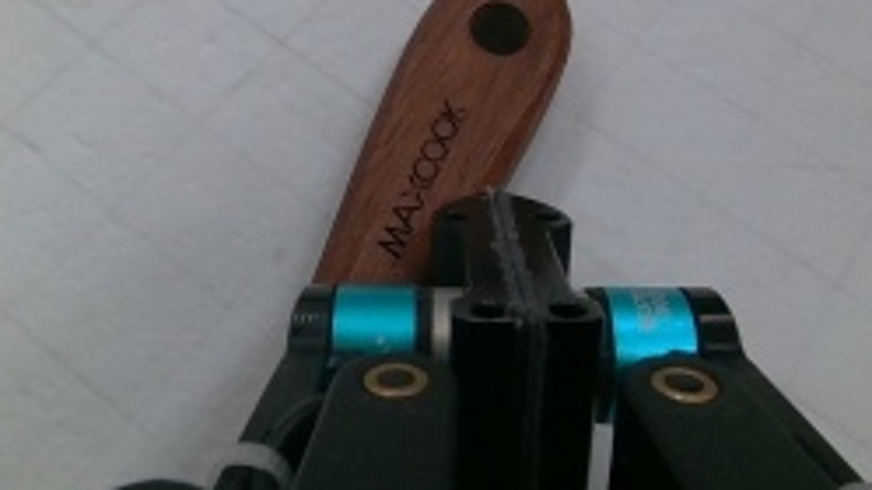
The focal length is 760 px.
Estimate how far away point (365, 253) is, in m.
0.10
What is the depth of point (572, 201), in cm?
12.0
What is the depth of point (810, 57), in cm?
13.6
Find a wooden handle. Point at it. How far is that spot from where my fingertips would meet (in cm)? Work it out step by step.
Where the fingertips would meet: pixel (488, 266), depth ≈ 11.2 cm
Wooden handle: pixel (474, 82), depth ≈ 10.0 cm
Forward = object depth - fingertip depth = 10.0 - 11.2 = -1.2 cm
Right of the fingertips ≈ -0.3 cm
Down from the fingertips ≈ -2.5 cm
Total distance = √(forward² + right² + down²) = √((-1.2)² + (-0.3)² + (-2.5)²) = 2.8 cm
